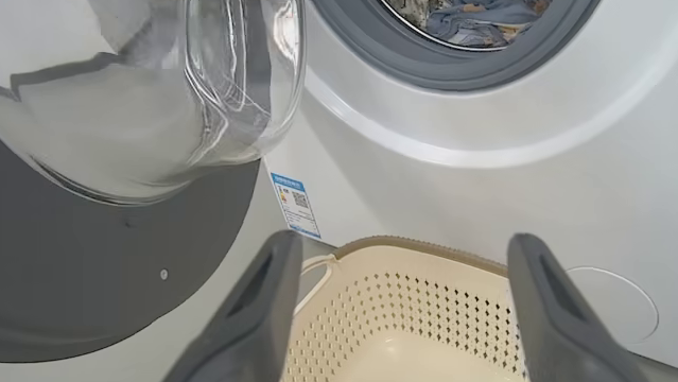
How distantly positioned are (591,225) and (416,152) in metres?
0.19

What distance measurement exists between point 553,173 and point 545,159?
0.049ft

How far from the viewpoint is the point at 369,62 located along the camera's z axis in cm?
53.2

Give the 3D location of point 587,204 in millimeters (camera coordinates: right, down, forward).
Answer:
(221, 13, 446)

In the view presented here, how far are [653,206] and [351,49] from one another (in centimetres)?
32.2

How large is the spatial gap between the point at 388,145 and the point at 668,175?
0.894 feet

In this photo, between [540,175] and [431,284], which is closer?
[540,175]

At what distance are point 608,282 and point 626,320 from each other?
1.92 inches

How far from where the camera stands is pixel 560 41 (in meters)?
0.40

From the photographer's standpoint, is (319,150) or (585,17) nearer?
(585,17)

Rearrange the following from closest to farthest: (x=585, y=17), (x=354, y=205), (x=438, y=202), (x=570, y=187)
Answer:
(x=585, y=17)
(x=570, y=187)
(x=438, y=202)
(x=354, y=205)

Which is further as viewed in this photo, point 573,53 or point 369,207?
point 369,207

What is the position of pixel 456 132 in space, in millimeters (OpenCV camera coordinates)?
(119, -58, 512)

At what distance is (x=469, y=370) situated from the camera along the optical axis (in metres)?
0.56

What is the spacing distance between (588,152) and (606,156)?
0.57 inches

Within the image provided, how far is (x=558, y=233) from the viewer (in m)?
0.48

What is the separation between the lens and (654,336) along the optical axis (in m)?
0.48

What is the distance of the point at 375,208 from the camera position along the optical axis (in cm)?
63.9

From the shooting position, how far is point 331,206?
0.70 meters

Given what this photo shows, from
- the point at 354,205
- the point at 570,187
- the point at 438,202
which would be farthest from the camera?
the point at 354,205

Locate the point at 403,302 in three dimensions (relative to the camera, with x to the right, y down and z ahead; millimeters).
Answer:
(75, 128, 597)

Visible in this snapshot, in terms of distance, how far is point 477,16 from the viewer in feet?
2.00

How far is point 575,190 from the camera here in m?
0.45
